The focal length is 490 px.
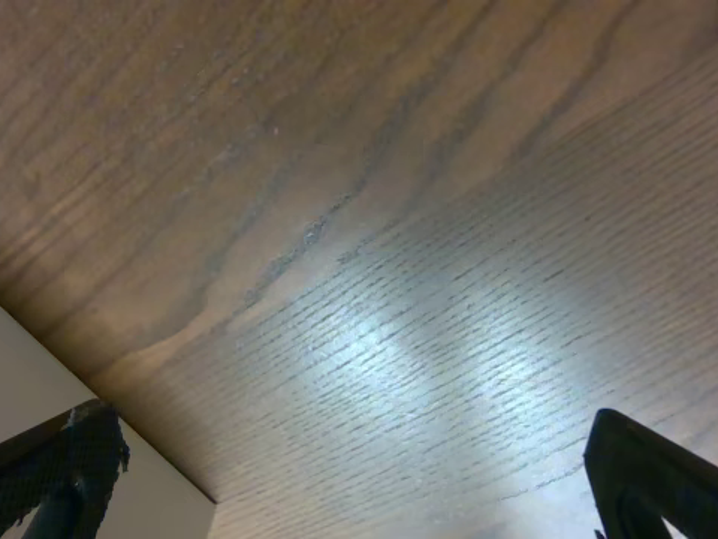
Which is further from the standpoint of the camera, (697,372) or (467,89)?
(697,372)

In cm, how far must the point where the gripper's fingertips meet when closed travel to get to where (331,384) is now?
14.5

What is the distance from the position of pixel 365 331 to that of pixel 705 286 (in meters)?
0.146

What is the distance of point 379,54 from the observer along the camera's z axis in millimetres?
172

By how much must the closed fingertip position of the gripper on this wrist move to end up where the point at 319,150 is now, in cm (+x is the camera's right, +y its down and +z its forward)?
(-1.3, -8.1, 9.3)

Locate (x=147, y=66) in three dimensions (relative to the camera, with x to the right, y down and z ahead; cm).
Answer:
(-7.8, -7.5, 17.6)

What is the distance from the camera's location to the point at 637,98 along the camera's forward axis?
0.175 m

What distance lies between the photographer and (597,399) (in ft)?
0.772

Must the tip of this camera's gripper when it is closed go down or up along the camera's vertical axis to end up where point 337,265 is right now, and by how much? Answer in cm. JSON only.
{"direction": "up", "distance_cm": 3.6}

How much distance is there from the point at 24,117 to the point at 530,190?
0.660 ft

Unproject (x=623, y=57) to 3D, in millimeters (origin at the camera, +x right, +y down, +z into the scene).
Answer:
(92, -74, 170)

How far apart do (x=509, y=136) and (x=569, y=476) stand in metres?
0.185

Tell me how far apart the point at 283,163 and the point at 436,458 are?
17.1 centimetres

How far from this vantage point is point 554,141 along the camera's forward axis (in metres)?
0.183

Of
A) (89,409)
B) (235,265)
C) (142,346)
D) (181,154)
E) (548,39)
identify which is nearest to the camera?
(89,409)

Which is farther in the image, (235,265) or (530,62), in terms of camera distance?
(235,265)

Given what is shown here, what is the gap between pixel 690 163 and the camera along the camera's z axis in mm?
185

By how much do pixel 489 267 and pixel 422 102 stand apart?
7.4 centimetres

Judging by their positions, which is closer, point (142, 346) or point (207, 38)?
point (207, 38)

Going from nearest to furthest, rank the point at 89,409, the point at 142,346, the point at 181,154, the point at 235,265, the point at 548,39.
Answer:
the point at 89,409 < the point at 548,39 < the point at 181,154 < the point at 235,265 < the point at 142,346

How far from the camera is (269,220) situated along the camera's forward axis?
202 mm

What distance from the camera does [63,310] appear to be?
0.740 feet

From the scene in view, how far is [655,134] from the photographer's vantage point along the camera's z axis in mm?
181

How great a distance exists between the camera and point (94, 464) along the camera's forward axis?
8.7cm

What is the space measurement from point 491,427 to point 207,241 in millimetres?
165

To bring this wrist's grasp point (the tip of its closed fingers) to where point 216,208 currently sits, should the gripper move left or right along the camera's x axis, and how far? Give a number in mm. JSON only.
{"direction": "left", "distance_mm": 57}

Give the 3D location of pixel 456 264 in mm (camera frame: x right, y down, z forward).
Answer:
(41, -2, 207)
